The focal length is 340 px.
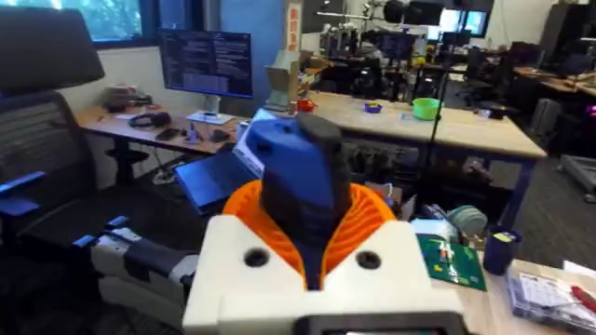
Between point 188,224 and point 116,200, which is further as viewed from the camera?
point 188,224

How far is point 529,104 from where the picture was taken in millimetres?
4498

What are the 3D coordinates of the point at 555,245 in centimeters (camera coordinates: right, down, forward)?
(185.4, 60.5, 248.9)

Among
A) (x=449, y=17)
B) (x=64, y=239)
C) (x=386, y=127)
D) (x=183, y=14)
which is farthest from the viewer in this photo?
(x=449, y=17)

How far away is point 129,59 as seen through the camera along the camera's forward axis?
2533 millimetres

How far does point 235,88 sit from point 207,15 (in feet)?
4.547

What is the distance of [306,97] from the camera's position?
2710 millimetres

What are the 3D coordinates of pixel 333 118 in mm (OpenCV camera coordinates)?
(210, -291, 2248)

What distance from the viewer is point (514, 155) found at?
190.3 centimetres

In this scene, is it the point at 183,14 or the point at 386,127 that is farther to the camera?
the point at 183,14

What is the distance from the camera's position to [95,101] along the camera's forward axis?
2298mm

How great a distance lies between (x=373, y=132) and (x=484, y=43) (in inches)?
227.20

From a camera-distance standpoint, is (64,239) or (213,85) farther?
(213,85)

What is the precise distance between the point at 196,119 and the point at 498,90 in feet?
16.549

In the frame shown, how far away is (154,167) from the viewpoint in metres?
3.009

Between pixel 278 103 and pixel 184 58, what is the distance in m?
0.710

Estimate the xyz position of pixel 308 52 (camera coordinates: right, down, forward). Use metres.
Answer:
(0.091, -1.503, 4.641)

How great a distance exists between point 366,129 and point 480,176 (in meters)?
0.900

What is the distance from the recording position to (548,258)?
7.691 ft

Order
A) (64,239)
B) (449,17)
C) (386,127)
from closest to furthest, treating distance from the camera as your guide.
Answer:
(64,239)
(386,127)
(449,17)

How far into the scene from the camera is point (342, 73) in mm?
3979

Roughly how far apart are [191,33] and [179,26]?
1.263 metres

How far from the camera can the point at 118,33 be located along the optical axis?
253.6cm
